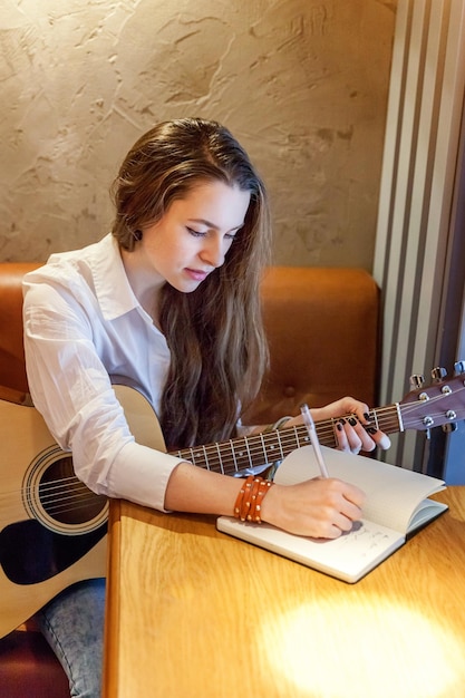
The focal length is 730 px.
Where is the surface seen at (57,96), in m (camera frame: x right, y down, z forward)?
(-0.40, -0.57, 1.65)

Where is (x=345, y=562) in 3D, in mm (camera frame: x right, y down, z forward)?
(142, 269, 921)

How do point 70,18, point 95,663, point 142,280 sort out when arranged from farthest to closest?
1. point 70,18
2. point 142,280
3. point 95,663

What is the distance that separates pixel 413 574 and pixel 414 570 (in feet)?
0.04

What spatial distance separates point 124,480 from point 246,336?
463 mm

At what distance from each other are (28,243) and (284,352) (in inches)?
26.1

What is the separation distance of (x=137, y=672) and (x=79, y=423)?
42 centimetres

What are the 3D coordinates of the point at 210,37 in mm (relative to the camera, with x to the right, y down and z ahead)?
(-50, -702, 1645)

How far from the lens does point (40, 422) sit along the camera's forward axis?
128 cm

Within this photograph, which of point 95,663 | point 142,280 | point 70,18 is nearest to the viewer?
point 95,663

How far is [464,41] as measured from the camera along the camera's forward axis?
1.34 metres

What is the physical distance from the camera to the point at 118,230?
1.28 meters

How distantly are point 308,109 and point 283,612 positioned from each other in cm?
123

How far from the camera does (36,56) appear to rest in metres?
1.62

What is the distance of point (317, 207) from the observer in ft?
5.85

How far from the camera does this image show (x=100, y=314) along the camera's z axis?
1.25 m

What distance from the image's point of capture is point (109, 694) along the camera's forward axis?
72 cm

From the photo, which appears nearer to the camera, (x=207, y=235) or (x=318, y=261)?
(x=207, y=235)

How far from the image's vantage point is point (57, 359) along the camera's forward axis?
3.63 ft

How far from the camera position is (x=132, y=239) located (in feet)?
4.13

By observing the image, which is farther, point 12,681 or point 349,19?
point 349,19

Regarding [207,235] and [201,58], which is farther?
[201,58]

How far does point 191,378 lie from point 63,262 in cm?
32
